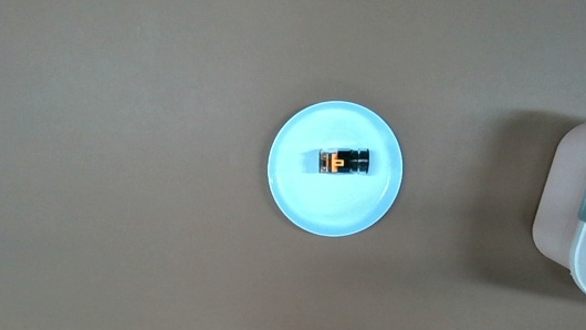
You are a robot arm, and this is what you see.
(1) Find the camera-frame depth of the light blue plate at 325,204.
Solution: roughly 61.6 cm
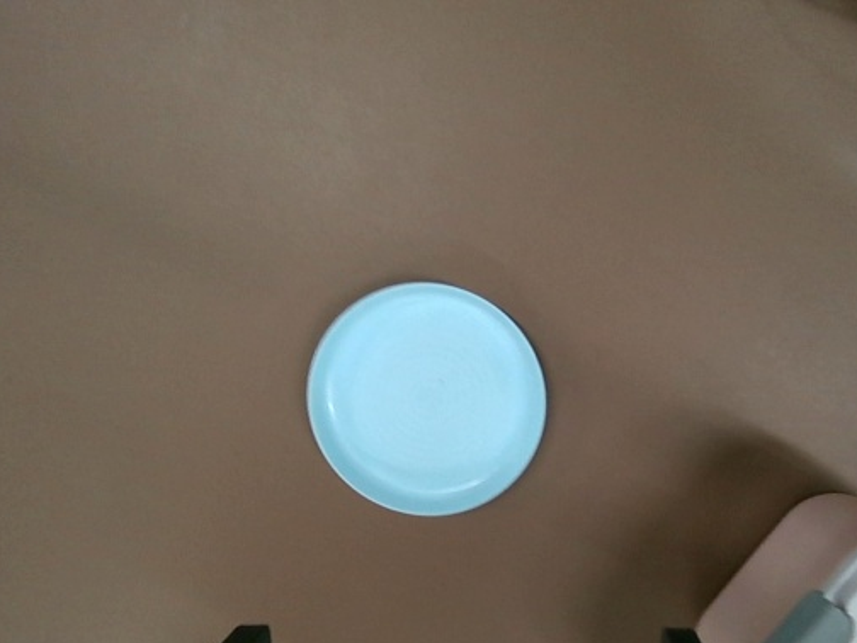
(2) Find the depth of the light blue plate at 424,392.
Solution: roughly 53.1 cm
